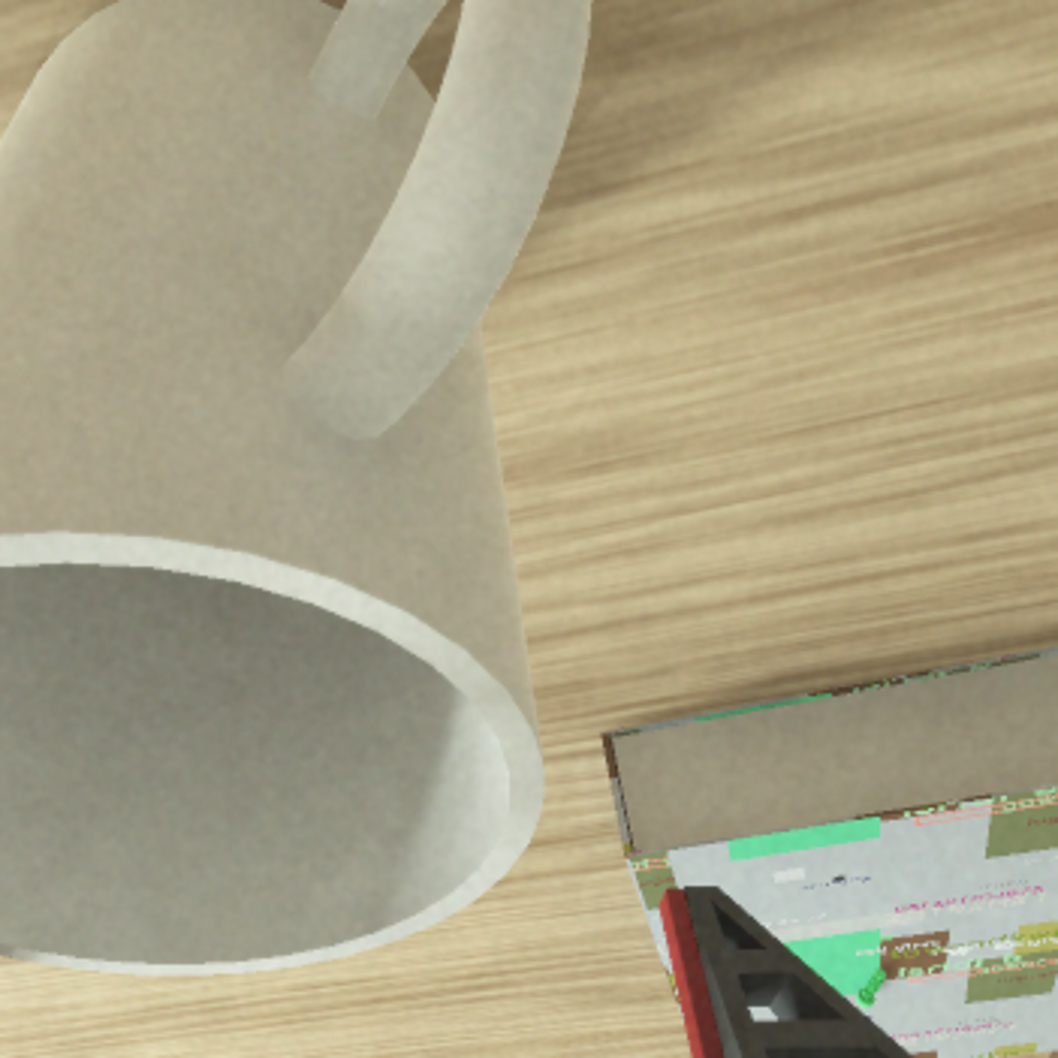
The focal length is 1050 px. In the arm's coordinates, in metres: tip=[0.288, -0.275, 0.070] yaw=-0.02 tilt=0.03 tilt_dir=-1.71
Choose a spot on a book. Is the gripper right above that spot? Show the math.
Book: pixel (917, 839)
Where the gripper would land: (346, 373)
Error right in the image ≈ 0.137 m
Error up in the image ≈ -0.108 m
Image right, in the arm's axes = (cos(yaw), sin(yaw)) = (cos(-0.02), sin(-0.02)) = (1.000, -0.020)
Image up, in the arm's axes = (-sin(yaw), cos(yaw)) = (0.020, 1.000)
Move = error right * image right + error up * image up = 0.137 * (1.000, -0.020) + (-0.108) * (0.020, 1.000) = (0.135, -0.111) m
Target = tip + move = (0.288, -0.275) + (0.135, -0.111) = (0.423, -0.386) m
Length of the move = sqrt(0.135^2 + (-0.111)^2) = 0.175 m
Lined up (within 0.02 m)? 0.175 >= 0.02, so no
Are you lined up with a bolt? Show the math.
Bolt: pixel (869, 990)
Where the gripper would land: (346, 373)
Error right in the image ≈ 0.154 m
Error up in the image ≈ -0.191 m
Image right, in the arm's axes = (cos(yaw), sin(yaw)) = (cos(-0.02), sin(-0.02)) = (1.000, -0.020)
Image up, in the arm's axes = (-sin(yaw), cos(yaw)) = (0.020, 1.000)
Move = error right * image right + error up * image up = 0.154 * (1.000, -0.020) + (-0.191) * (0.020, 1.000) = (0.150, -0.194) m
Target = tip + move = (0.288, -0.275) + (0.150, -0.194) = (0.438, -0.469) m
Length of the move = sqrt(0.150^2 + (-0.194)^2) = 0.245 m
Lined up (within 0.02 m)? 0.245 >= 0.02, so no
